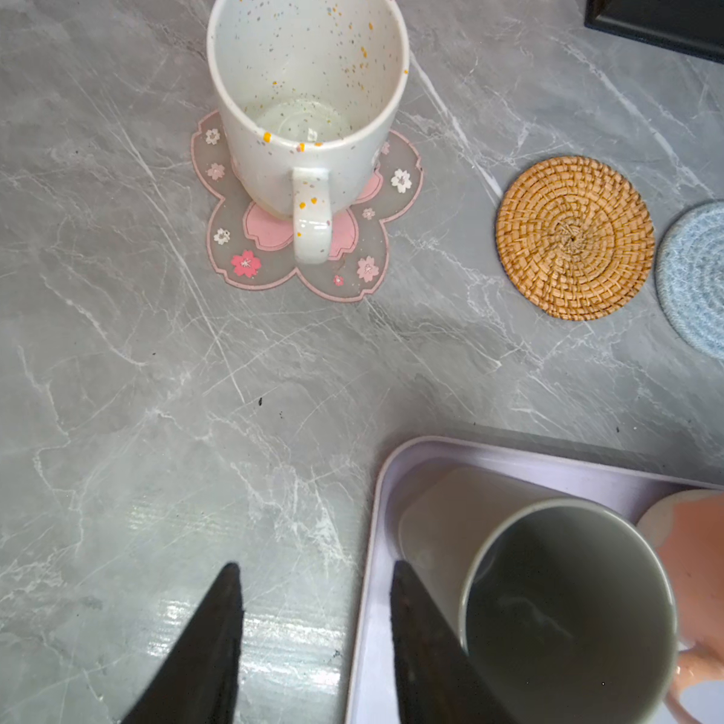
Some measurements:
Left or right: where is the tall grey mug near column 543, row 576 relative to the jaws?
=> right
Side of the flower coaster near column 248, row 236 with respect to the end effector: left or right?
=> left
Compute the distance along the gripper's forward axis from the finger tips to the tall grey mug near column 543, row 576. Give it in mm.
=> 77
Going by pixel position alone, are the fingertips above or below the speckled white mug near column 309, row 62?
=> below
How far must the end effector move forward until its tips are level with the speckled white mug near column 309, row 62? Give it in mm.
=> 223
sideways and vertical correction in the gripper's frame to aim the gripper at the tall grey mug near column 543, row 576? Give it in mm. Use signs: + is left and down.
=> [-119, 102]
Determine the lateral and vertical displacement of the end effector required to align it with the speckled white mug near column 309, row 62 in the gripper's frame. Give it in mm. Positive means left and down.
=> [1, -124]
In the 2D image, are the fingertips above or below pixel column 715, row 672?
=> above
